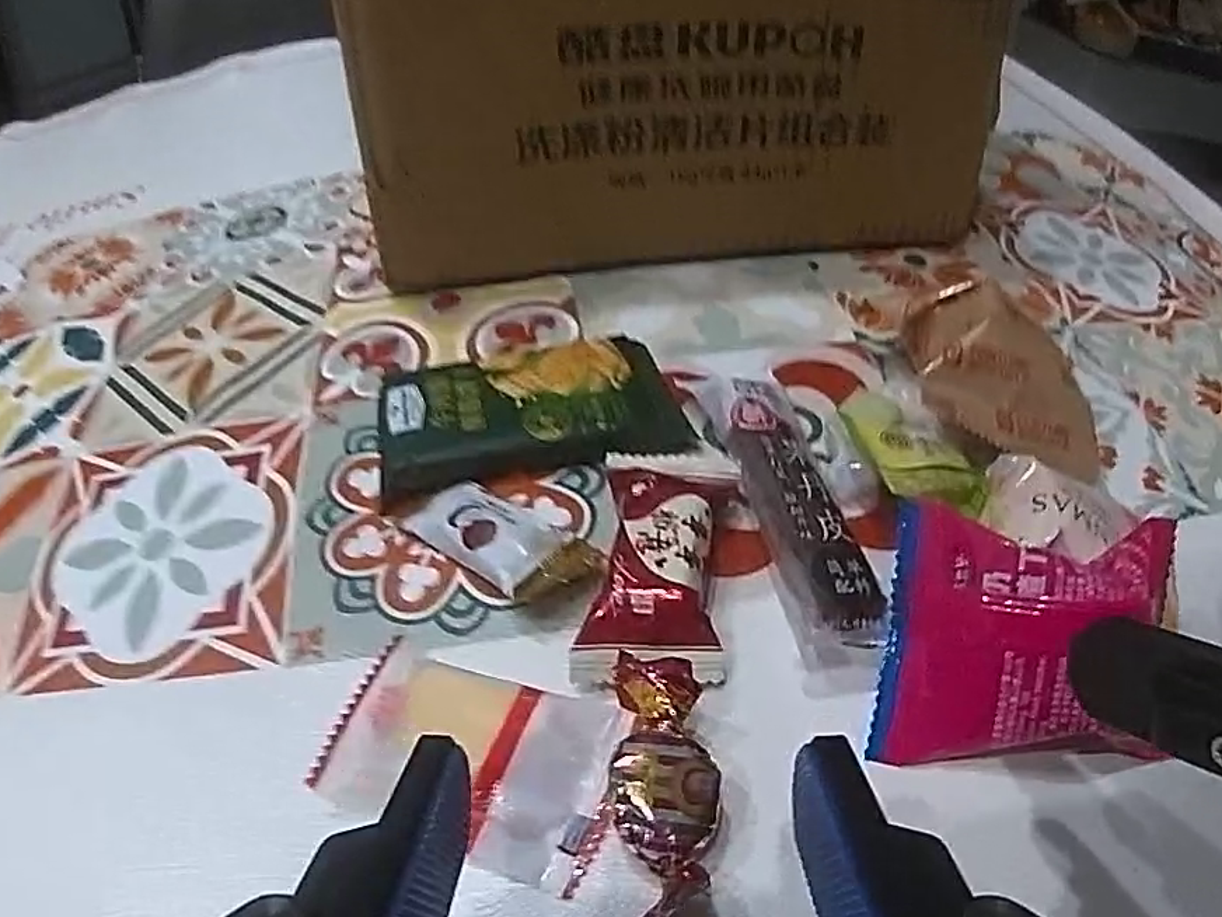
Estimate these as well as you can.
For grasp planning purposes, which is wider in reality, the green packet at (566, 404) or the cardboard box at (606, 56)? the cardboard box
Move the pink packet at (987, 613), not the camera: which way, horizontally, gets it centred in the image? left
To reach the cardboard box at (606, 56), which vertical direction in the picture must the green packet at (566, 404) travel? up
With the pink packet at (987, 613) as the fixed target, is the green packet at (566, 404) moved down or up in the image? down
I'm trying to figure out the layout here. Is the pink packet at (987, 613) on the left or the right of the cardboard box at (606, 56) in the photo? right
